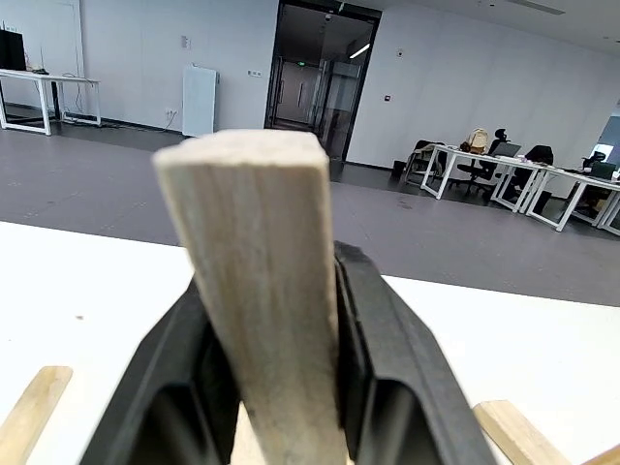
> How much more remote from the camera is the spot at pixel <101, 254> than the spot at pixel <274, 355> (centimeters)? No need to be exact. Spell it out.
Thirty-three centimetres
> Give me the range from the camera to the spot at pixel <48, 290>. (in centimeters) No need to be exact. Spell it out.
Thirty-two centimetres
> depth of the spot at pixel <40, 366>
(in centimeters) No need to be exact. Spell it out.
Twenty-four centimetres
> From where this photo was taken, how far away is the spot at pixel <310, 399> (centimeters)? No need to be exact. Spell it out.
Seven centimetres
> The spot at pixel <35, 338>: how much farther than the spot at pixel <292, 389> (centimeters)? No need to be exact. Spell it out.
Twenty centimetres
> Any idea how far the spot at pixel <40, 366> is from the spot at pixel <48, 290> (centimeters)? No need to be exact. Spell it out.
Eleven centimetres
> What's the distance between the spot at pixel <310, 399> and the spot at pixel <35, 338> (centimeters)? No need to be exact. Spell it out.
Thirty-two centimetres
